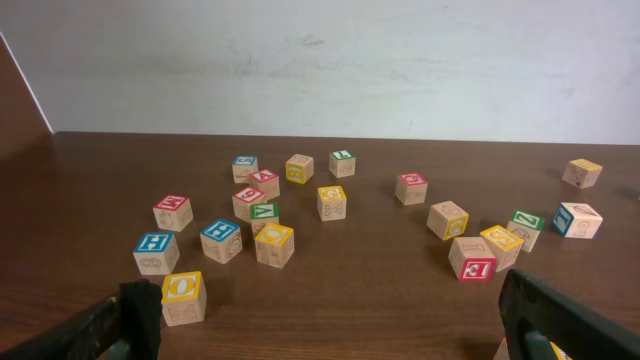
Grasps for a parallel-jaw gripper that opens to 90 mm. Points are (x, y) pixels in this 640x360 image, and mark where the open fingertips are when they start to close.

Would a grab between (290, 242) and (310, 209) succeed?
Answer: No

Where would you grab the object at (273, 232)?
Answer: [[254, 267], [296, 238]]

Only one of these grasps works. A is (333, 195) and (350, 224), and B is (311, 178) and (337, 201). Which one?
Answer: A

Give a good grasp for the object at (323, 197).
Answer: [[310, 211], [351, 208]]

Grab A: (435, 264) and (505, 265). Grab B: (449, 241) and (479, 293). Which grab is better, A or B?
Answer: B

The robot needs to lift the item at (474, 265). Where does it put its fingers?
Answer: [[446, 242], [498, 290]]

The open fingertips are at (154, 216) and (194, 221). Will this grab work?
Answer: Yes

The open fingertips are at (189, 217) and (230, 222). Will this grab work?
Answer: No

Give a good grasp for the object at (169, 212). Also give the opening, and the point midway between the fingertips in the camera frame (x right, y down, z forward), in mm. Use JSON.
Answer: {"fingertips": [[139, 227], [208, 211]], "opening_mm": 79, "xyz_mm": [-175, 46, 389]}

